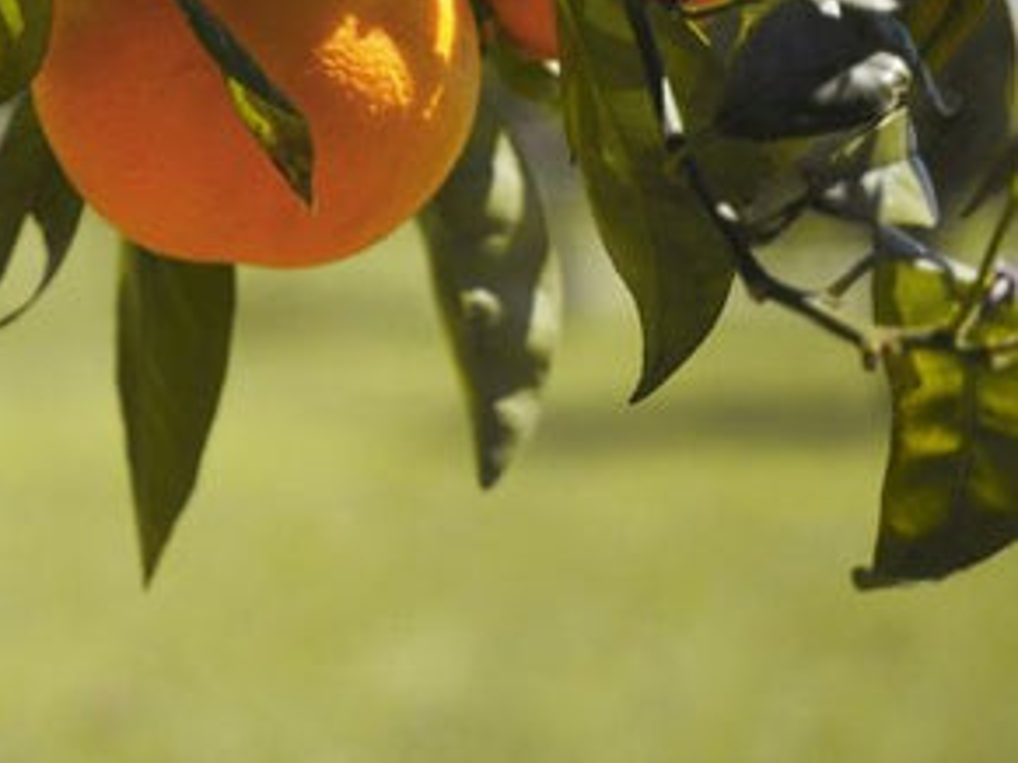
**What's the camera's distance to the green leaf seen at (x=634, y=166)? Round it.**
The distance from the camera to the green leaf seen at (x=634, y=166) is 66 cm.

